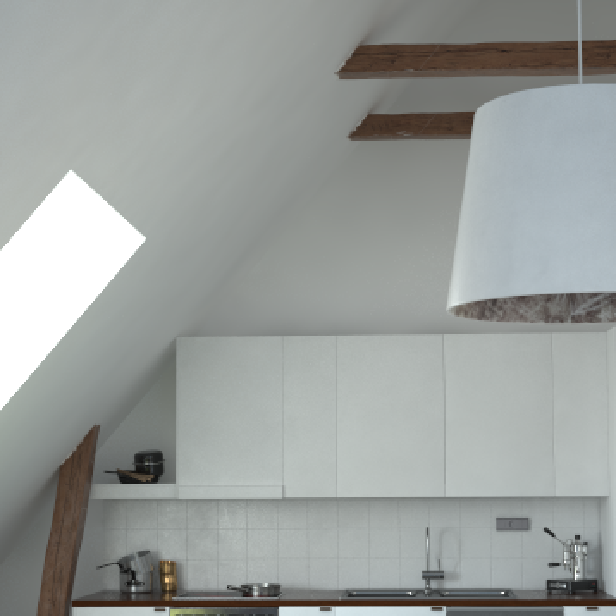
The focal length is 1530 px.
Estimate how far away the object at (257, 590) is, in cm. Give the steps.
Opposite edges: (227, 589), (281, 589)
Physical span ≈ 30.4 cm
Span in the image = 281 - 227 = 54 px
Distance = focal length · physical span / span in the image = 1530 · 30.4 / 54 = 861.3 cm
